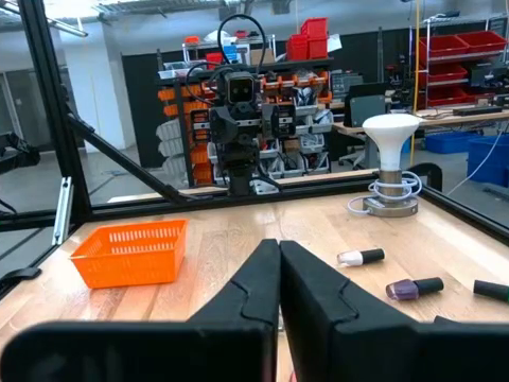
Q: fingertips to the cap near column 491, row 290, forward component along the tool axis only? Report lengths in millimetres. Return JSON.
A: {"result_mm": 211}
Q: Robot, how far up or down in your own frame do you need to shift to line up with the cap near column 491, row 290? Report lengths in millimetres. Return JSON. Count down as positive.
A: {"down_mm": 173}
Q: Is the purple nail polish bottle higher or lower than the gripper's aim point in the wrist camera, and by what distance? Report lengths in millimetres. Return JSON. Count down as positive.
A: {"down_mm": 181}
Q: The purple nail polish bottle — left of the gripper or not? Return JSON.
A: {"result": false}
